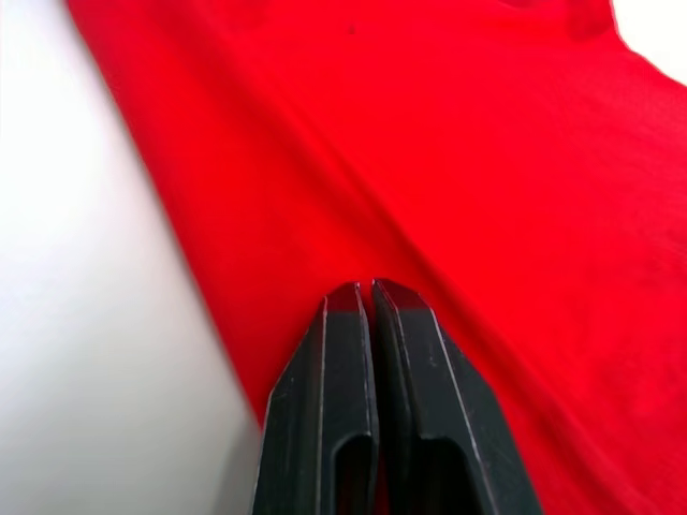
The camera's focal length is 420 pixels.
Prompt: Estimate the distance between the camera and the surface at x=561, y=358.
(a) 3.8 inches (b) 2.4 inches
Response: a

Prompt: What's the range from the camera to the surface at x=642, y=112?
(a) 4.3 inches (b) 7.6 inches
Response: b

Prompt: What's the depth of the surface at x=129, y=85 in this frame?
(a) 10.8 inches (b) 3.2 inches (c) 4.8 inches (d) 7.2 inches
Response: c

